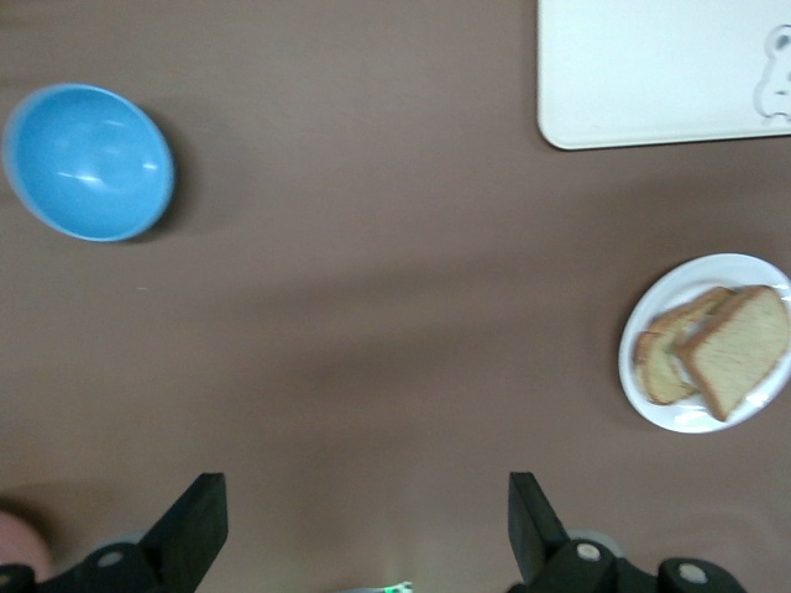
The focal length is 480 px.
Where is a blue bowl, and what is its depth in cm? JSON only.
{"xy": [87, 157], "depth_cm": 45.4}
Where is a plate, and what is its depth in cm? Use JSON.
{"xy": [732, 271], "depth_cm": 54.5}
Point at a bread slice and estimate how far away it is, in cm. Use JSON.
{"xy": [734, 352], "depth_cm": 52.6}
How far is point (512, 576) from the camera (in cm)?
64.5
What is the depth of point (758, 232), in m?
0.559
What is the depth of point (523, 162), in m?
0.513
